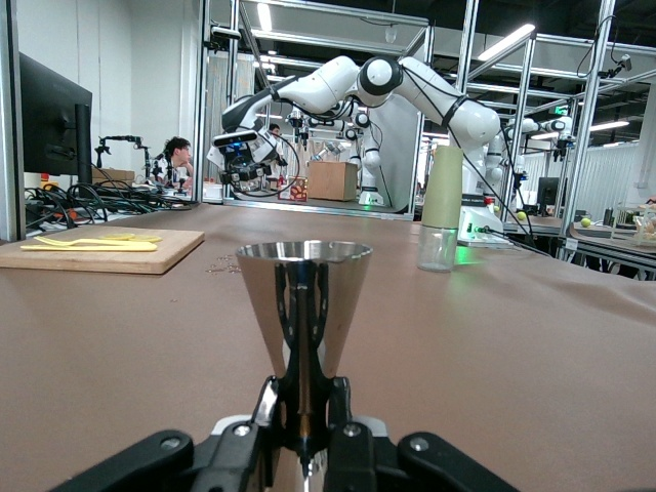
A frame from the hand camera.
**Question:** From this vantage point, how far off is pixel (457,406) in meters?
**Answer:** ~0.277m

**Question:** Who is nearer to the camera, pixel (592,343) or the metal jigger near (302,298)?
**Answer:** the metal jigger near (302,298)

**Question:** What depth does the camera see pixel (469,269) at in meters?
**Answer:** ~0.806m

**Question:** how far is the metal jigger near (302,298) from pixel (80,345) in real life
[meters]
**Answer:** ~0.283m

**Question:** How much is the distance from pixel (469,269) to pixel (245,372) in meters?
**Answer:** ~0.616m

